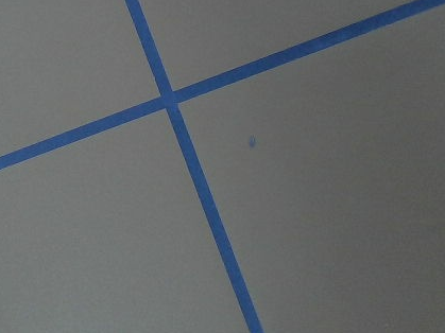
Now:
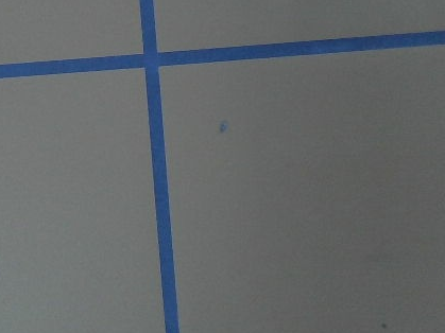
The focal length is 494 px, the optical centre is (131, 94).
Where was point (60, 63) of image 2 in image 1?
[90, 125]
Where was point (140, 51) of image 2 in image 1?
[157, 94]
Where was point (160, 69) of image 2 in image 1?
[180, 105]
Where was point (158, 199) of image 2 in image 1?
[212, 223]
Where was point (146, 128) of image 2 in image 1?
[182, 162]
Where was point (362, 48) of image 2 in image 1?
[362, 32]
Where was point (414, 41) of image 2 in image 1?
[411, 11]
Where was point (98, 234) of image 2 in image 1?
[167, 269]
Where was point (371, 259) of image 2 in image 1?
[433, 229]
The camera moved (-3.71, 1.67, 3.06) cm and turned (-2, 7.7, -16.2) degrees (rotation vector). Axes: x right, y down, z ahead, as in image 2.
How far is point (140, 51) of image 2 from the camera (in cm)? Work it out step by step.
Match in image 1: (157, 94)
Lens distortion: small
With the camera's turn undone = (157, 94) rotated by (2, -7.7, 16.2) degrees = (93, 75)
Parallax in x = 93 - 140 = -47 px
Pixels from centre = 93 - 131 = -38 px
Depth = (focal length * move right - pixels from centre * move ahead) / parallax = (494 * (-3.71) - (-38) * 3.06) / (-47) = (-1832.74 - (-116.28)) / (-47) = -1716.46 / (-47) = 36.5 cm
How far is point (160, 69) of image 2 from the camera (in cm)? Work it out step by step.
Match in image 1: (180, 105)
Lens distortion: small
With the camera's turn undone = (180, 105) rotated by (2, -7.7, 16.2) degrees = (112, 92)
Parallax in x = 112 - 160 = -48 px
Pixels from centre = 112 - 131 = -19 px
Depth = (focal length * move right - pixels from centre * move ahead) / parallax = (494 * (-3.71) - (-19) * 3.06) / (-48) = (-1832.74 - (-58.14)) / (-48) = -1774.6 / (-48) = 37.0 cm
